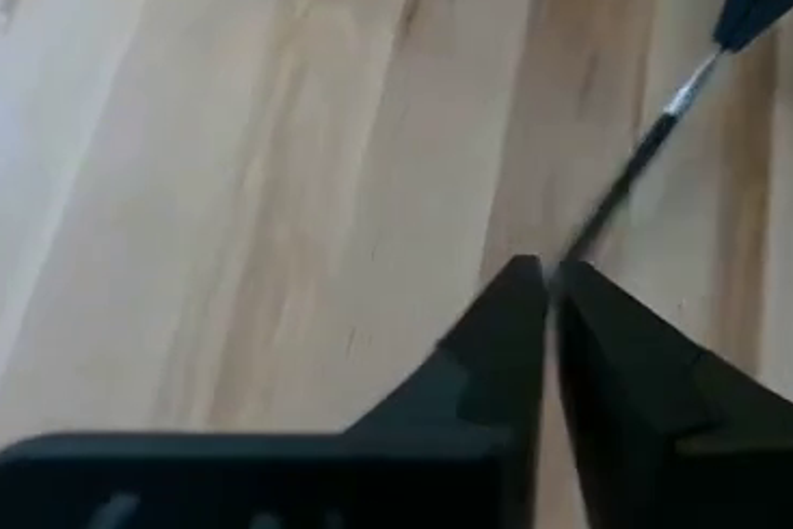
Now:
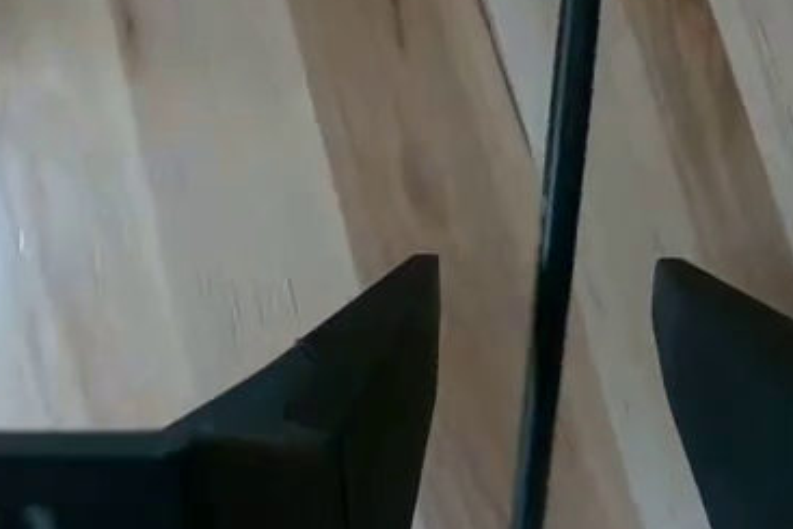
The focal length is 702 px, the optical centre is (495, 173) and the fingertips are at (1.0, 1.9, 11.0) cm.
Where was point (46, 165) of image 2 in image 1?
[310, 74]
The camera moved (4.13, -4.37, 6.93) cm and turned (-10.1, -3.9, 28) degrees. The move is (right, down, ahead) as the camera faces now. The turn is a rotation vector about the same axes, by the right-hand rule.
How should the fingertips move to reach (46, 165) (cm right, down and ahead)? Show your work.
In image 1: (310, 74)
Lens distortion: small
Without the rotation = (310, 74) rotated by (10.1, 3.9, -28) degrees = (299, 41)
Shift in x = 299 − 46 = 253 px
Pixels from centre = 299 − 495 = -196 px
Depth = (focal length × move right − pixels from centre × move ahead) ÷ shift = (702 × 4.13 − (-196) × 6.93) ÷ 253 = (2899.26 − (-1358.28)) ÷ 253 = 4257.54 ÷ 253 = 16.8 cm
Right of the camera ≈ -10.9 cm
Down from the camera ≈ -0.2 cm
From the fingertips = (right, down, depth) − fingertips = (-10.9, -0.2, 16.8) − (1.0, 1.9, 11.0) = (-11.9, -2.1, 5.8) cm
Between the fingers? no
